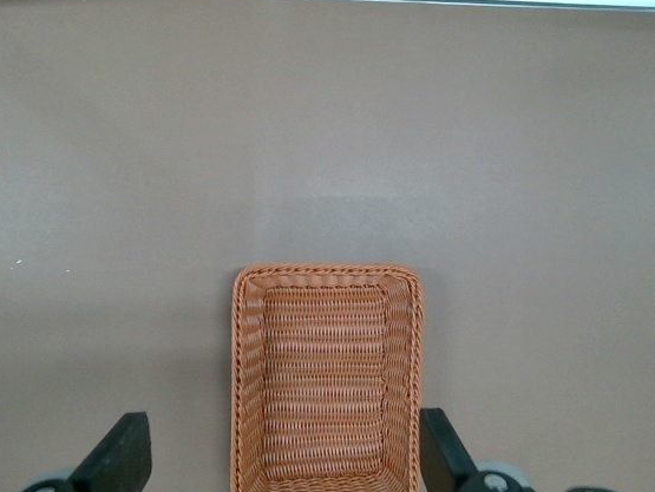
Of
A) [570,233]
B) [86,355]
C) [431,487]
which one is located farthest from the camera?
[570,233]

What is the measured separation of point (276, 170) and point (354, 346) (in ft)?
0.88

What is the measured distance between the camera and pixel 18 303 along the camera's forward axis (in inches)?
24.18

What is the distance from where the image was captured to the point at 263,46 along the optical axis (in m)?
0.64

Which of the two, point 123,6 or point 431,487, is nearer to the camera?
point 431,487

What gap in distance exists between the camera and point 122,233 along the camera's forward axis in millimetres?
625

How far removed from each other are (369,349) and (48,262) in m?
0.46

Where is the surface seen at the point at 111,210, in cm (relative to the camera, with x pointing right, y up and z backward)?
(-29.9, 4.9, -62.3)

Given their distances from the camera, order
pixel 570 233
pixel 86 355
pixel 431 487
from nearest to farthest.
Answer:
pixel 431 487 → pixel 86 355 → pixel 570 233

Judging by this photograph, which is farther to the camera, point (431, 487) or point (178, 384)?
point (178, 384)

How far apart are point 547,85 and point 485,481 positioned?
2.253ft

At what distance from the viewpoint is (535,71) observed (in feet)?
2.17

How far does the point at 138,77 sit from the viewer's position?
0.63 meters

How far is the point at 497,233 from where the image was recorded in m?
0.66

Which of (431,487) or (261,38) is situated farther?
(261,38)

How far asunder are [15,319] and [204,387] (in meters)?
0.28

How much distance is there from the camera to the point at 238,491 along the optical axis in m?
0.58

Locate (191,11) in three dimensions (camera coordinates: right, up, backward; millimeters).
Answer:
(-189, 327, -630)

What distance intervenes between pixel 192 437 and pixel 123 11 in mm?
601

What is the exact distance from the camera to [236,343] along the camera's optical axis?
0.58 meters

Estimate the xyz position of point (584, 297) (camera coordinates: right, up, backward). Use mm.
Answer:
(373, -76, -668)

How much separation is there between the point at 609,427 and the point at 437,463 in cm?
69.5

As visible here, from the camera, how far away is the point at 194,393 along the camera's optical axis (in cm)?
63.1
